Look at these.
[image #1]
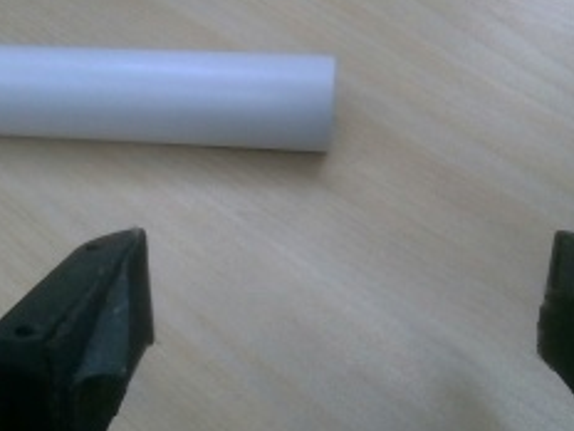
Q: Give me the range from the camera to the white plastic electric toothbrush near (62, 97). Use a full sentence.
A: The distance between the lens and the white plastic electric toothbrush near (62, 97) is 14.9cm.
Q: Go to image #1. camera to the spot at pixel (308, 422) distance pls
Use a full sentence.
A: In camera coordinates, the spot at pixel (308, 422) has a depth of 12.5cm.
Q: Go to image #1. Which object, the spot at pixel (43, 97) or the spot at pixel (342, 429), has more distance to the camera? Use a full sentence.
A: Of the spot at pixel (43, 97) and the spot at pixel (342, 429), the more distant from the viewpoint is the spot at pixel (43, 97).
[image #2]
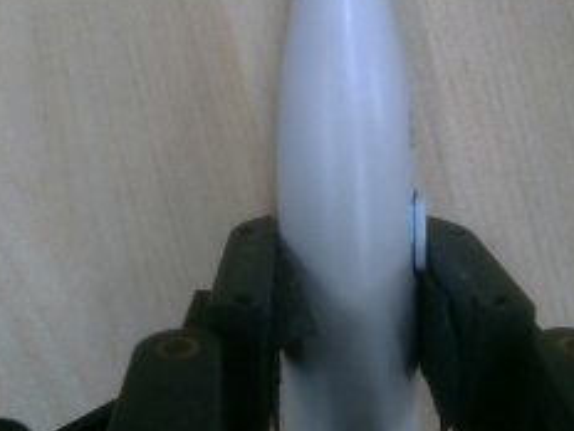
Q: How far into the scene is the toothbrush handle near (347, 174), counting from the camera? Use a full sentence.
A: Measured from the camera, the toothbrush handle near (347, 174) is 8.7cm away.
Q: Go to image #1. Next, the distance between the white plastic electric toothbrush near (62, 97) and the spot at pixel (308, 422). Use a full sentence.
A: The spot at pixel (308, 422) lies at a distance from the white plastic electric toothbrush near (62, 97) of about 10.8cm.
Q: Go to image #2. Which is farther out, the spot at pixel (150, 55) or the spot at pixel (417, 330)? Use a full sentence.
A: Of the spot at pixel (150, 55) and the spot at pixel (417, 330), the more distant from the viewpoint is the spot at pixel (150, 55).
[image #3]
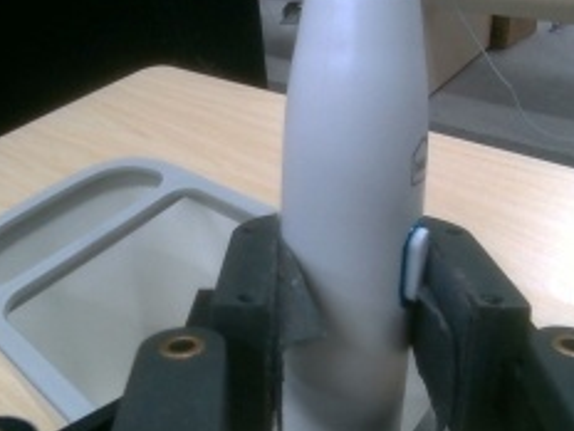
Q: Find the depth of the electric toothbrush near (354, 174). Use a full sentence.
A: The camera is separated from the electric toothbrush near (354, 174) by 8.6cm.
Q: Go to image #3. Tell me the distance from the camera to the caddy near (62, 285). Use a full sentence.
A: The caddy near (62, 285) has a depth from the camera of 16.3cm.
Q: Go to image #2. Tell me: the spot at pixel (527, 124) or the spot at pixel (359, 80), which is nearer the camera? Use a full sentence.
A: Comparing the spot at pixel (527, 124) with the spot at pixel (359, 80), the nearer to the camera is the spot at pixel (359, 80).
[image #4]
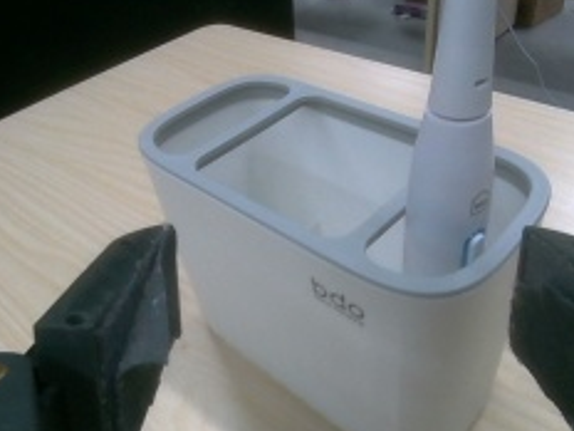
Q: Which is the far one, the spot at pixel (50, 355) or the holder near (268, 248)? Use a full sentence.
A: As for the spot at pixel (50, 355) and the holder near (268, 248), the farther away is the holder near (268, 248).
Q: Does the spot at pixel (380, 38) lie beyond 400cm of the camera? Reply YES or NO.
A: NO.
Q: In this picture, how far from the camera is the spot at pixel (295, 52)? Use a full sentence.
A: The camera is separated from the spot at pixel (295, 52) by 54.6cm.
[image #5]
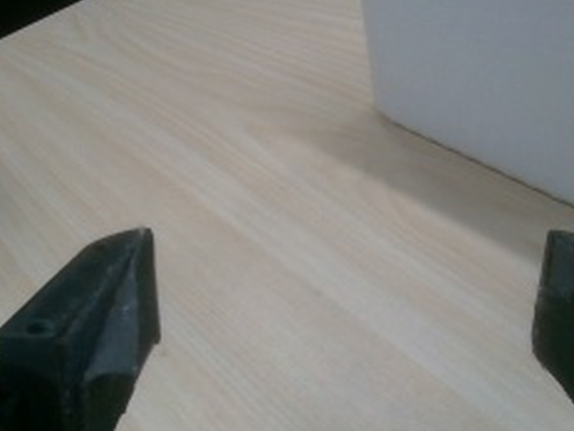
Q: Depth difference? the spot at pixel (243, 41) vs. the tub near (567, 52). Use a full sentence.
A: The depth of the spot at pixel (243, 41) exceeds that of the tub near (567, 52) by 19.7cm.
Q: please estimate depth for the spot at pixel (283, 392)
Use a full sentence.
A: From the viewpoint of this photo, the spot at pixel (283, 392) is 18.6cm away.
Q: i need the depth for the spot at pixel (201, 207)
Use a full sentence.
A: Along the camera's viewing axis, the spot at pixel (201, 207) is 26.1cm out.
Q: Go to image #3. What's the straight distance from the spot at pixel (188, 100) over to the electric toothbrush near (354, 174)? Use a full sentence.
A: Going straight from the spot at pixel (188, 100) to the electric toothbrush near (354, 174) covers 44.0cm.
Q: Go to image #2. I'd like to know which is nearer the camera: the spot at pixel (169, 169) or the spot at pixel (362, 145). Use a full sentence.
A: Checking the spot at pixel (169, 169) against the spot at pixel (362, 145), the one with less depth is the spot at pixel (362, 145).
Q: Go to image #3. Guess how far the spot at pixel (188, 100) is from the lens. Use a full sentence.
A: The depth at the spot at pixel (188, 100) is 50.2cm.
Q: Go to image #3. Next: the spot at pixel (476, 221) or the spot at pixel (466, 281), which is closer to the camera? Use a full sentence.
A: For the spot at pixel (476, 221) versus the spot at pixel (466, 281), closer to the camera is the spot at pixel (466, 281).
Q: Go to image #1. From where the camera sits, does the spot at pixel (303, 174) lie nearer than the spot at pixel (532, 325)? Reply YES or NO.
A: NO.
